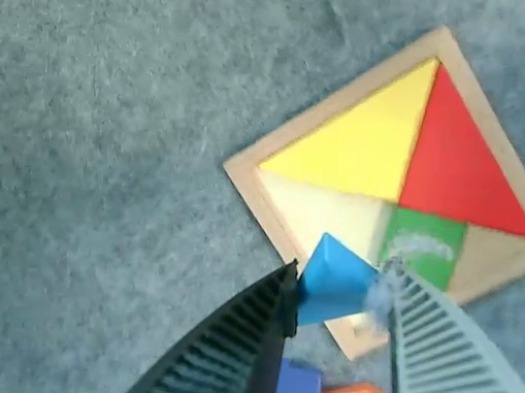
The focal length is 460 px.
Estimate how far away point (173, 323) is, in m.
0.257
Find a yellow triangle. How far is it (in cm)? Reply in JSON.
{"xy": [359, 153], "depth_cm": 21.8}
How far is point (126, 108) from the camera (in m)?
0.235
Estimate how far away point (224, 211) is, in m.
0.241
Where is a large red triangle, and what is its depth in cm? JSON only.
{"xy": [456, 181], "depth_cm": 21.6}
